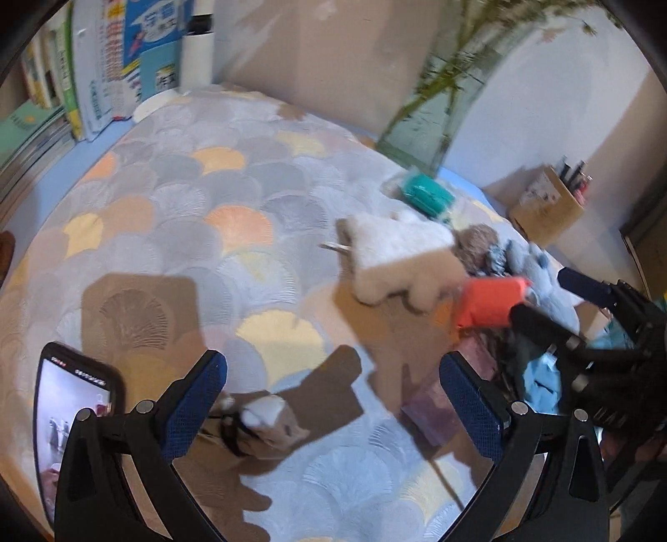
**Pixel (388, 267): less than 4 inches from camera? Yes or no?**
no

**Pixel (465, 297): less than 3 inches from camera? Yes or no?**
no

**Pixel (369, 171): less than 20 inches from camera? Yes or no?**
yes

**Pixel (434, 219): less than 6 inches from camera? Yes or no?**
no

**Pixel (250, 450): less than 2 inches from camera? Yes or no?**
no

**Pixel (254, 80): less than 4.7 inches from camera? Yes or no?**
no

